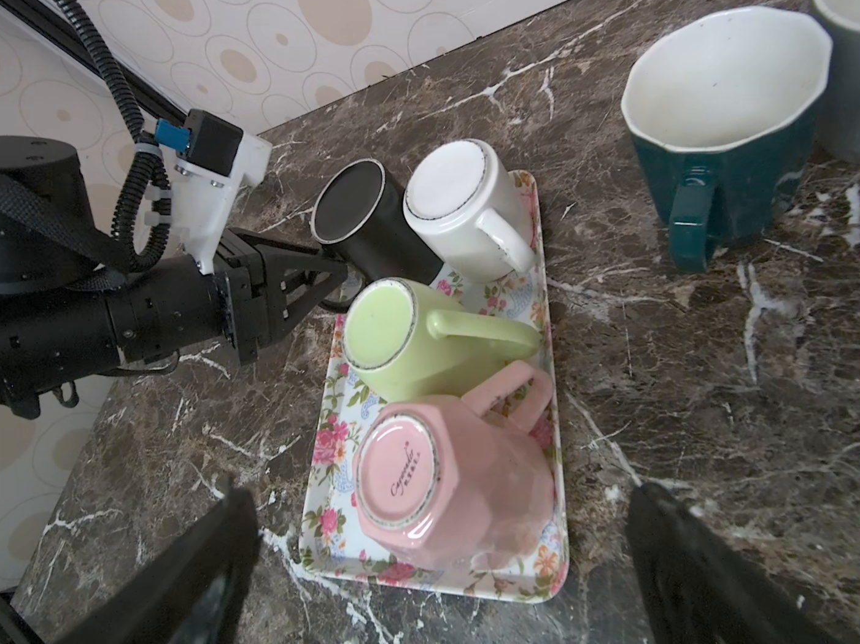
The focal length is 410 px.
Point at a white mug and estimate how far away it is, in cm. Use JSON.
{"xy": [464, 210], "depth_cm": 28.8}
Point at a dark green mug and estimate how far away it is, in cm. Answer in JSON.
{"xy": [726, 85], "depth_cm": 23.7}
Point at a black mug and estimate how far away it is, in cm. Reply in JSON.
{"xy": [358, 218], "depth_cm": 31.8}
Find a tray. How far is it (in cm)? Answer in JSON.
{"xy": [337, 553], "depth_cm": 31.5}
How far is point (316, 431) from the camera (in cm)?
38.3
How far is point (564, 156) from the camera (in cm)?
37.1
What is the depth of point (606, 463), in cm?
25.2
